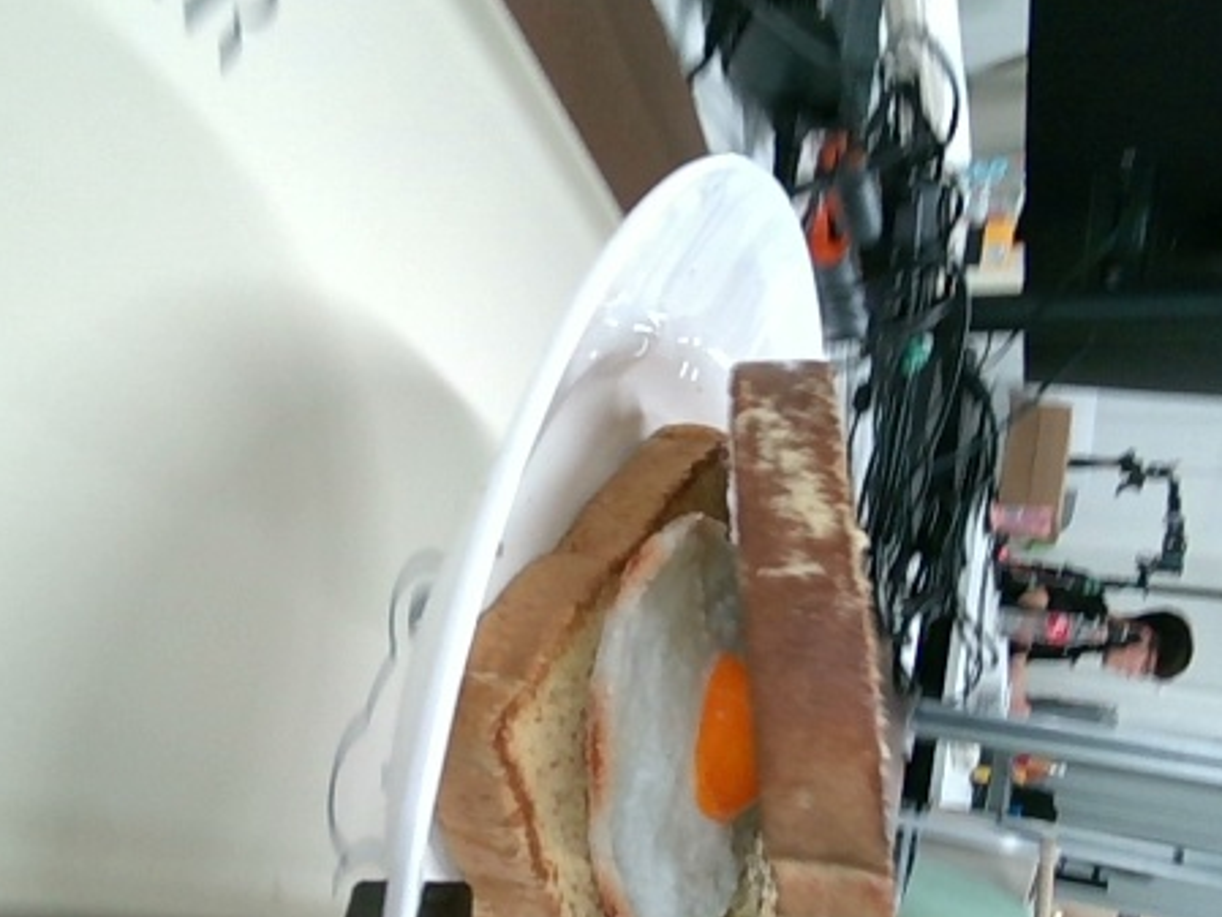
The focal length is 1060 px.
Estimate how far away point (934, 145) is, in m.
0.730
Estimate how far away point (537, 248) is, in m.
0.359
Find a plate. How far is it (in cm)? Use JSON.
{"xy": [698, 289], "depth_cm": 21.6}
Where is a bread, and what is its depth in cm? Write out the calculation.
Position in the image: (801, 545)
Edge pixels: (757, 741), (882, 729)
Span in the image = sqrt((882 - 757)^2 + (741 - 729)^2) = 126 px
Actual span: about 1.7 cm
Distance = focal length * actual span / span in the image = 1060 * 1.7 / 126 = 14.3 cm
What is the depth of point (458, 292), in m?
0.319
